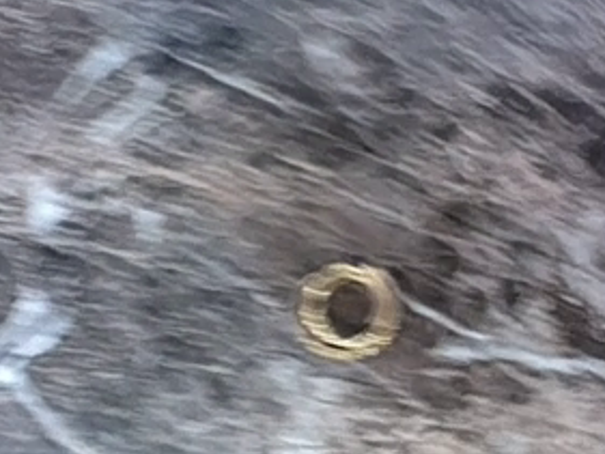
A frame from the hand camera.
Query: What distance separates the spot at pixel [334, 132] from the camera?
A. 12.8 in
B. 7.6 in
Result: B
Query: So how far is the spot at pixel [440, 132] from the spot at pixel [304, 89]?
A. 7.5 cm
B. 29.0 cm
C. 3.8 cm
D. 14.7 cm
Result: C
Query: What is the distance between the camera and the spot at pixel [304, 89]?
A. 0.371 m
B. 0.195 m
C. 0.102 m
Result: B
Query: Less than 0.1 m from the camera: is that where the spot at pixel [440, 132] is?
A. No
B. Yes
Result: A
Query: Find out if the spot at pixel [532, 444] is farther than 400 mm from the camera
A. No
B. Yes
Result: A
